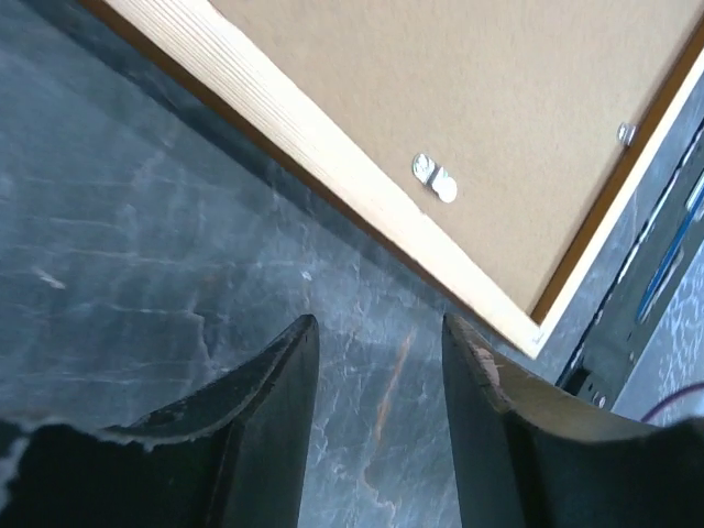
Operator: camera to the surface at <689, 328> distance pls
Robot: 46.2 cm
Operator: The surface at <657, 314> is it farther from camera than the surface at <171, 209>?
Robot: yes
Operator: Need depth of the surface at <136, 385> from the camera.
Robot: 13.9 cm
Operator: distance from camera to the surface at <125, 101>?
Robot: 11.4 cm
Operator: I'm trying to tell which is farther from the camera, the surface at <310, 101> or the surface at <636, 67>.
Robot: the surface at <636, 67>
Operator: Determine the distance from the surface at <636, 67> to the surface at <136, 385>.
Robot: 25.4 cm
